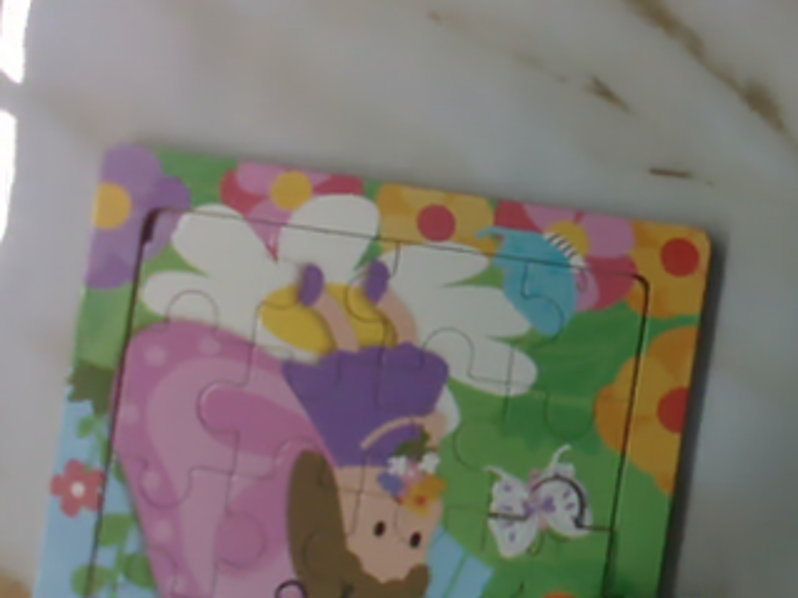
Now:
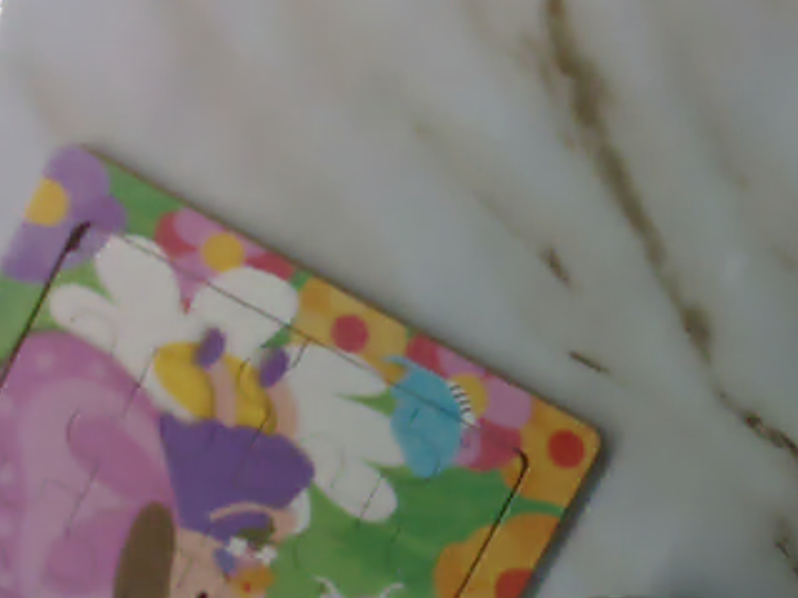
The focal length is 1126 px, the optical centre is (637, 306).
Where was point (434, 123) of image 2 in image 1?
[448, 2]
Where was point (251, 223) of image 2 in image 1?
[309, 158]
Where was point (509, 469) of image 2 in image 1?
[632, 296]
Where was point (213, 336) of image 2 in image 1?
[309, 272]
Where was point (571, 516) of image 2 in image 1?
[708, 320]
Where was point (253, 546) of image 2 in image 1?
[414, 459]
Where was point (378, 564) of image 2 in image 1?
[540, 432]
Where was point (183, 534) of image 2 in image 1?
[342, 472]
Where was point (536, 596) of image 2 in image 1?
[700, 416]
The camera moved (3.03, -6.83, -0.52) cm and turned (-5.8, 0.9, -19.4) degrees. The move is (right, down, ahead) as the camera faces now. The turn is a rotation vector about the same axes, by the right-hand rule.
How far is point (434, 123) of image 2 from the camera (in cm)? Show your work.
Match in image 1: (448, 2)
Lens distortion: small
Corrected for the turn = (448, 2) rotated by (5.8, -0.9, 19.4) degrees = (559, -174)
Parallax in y = -174 − 123 = -297 px
Pixels from centre = -174 − 306 = -480 px
Depth = (focal length × move down − pixels from centre × move ahead) / parallax = (1126 × (-6.83) − (-480) × (-0.52)) / (-297) = (-7690.58 − 249.6) / (-297) = -7940.18 / (-297) = 26.7 cm
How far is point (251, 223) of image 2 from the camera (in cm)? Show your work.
Match in image 1: (309, 158)
Lens distortion: small
Corrected for the turn = (309, 158) rotated by (5.8, -0.9, 19.4) degrees = (371, -66)
Parallax in y = -66 − 223 = -289 px
Pixels from centre = -66 − 306 = -372 px
Depth = (focal length × move down − pixels from centre × move ahead) / parallax = (1126 × (-6.83) − (-372) × (-0.52)) / (-289) = (-7690.58 − 193.44) / (-289) = -7884.02 / (-289) = 27.3 cm
